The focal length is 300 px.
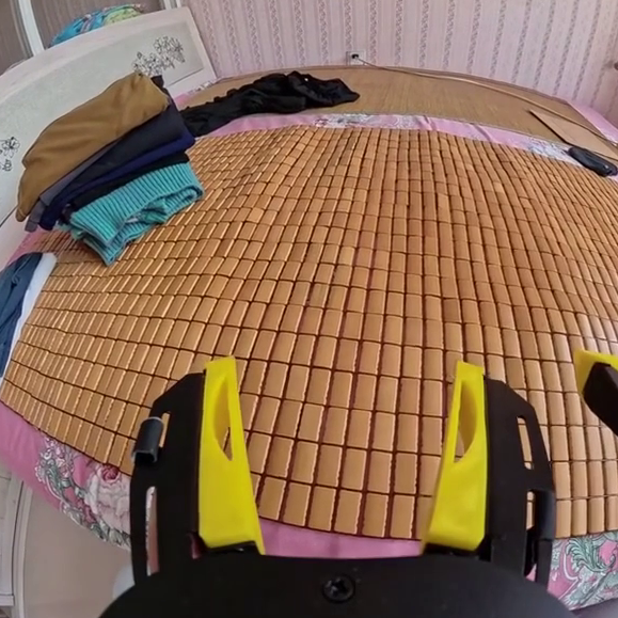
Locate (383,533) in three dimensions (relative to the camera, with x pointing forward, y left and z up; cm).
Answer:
(20.0, -5.9, -18.7)

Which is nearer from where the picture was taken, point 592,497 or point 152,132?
point 592,497

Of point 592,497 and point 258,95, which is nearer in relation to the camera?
point 592,497

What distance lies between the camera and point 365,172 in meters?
0.546

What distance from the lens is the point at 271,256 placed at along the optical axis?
0.427 metres

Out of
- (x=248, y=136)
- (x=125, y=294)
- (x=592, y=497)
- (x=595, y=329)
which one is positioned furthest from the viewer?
(x=248, y=136)

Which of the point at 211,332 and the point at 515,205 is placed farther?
the point at 515,205

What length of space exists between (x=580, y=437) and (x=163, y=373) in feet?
1.544

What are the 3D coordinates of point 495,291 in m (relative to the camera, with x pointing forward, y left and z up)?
(0.340, -0.239, 0.028)

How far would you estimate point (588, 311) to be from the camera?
0.967ft

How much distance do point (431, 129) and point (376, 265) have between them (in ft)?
1.794

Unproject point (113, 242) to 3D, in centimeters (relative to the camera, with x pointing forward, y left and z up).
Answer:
(48.6, 35.5, 12.8)

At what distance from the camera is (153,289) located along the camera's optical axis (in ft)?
1.381

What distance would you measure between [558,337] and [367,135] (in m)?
0.619

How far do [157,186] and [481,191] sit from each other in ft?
1.925

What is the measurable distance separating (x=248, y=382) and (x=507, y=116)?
1.127 metres

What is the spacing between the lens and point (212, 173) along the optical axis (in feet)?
2.069

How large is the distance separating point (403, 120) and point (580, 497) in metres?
0.904

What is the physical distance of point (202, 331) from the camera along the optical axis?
1.177ft

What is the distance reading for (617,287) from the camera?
314mm

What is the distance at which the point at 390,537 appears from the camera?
0.197 m

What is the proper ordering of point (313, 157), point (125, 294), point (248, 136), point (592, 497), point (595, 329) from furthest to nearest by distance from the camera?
point (248, 136)
point (313, 157)
point (125, 294)
point (595, 329)
point (592, 497)

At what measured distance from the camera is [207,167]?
659 mm
